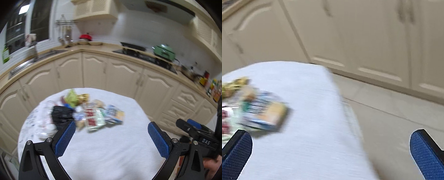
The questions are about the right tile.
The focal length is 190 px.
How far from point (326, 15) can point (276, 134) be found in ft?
2.725

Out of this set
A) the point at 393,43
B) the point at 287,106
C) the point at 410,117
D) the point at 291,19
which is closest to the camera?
the point at 287,106

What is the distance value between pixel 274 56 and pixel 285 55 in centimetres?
9.8

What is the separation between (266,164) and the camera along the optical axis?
0.855ft

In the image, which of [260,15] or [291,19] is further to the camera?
[291,19]

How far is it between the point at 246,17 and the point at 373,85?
89.5cm

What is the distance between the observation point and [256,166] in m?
0.262

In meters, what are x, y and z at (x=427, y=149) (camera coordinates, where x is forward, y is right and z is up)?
(0.087, 0.049, -0.031)

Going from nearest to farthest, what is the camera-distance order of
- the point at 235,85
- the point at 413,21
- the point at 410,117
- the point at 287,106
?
the point at 287,106
the point at 235,85
the point at 413,21
the point at 410,117

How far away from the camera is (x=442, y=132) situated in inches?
34.25

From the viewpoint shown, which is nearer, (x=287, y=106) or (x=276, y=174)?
(x=276, y=174)

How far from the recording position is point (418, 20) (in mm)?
682

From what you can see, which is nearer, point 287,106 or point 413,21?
point 287,106

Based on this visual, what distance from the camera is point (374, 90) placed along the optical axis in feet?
3.941

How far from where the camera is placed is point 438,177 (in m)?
0.074

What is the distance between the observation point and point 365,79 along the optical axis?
123.2cm

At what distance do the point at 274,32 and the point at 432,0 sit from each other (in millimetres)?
932

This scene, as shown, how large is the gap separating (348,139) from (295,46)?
45.92 inches

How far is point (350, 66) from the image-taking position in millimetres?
1211

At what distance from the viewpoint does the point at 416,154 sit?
100 mm

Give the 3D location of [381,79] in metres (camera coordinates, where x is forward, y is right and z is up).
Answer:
(1.129, 0.292, 0.062)

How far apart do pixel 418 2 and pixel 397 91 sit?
0.613 m

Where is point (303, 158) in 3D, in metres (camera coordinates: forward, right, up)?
(0.250, -0.041, -0.095)
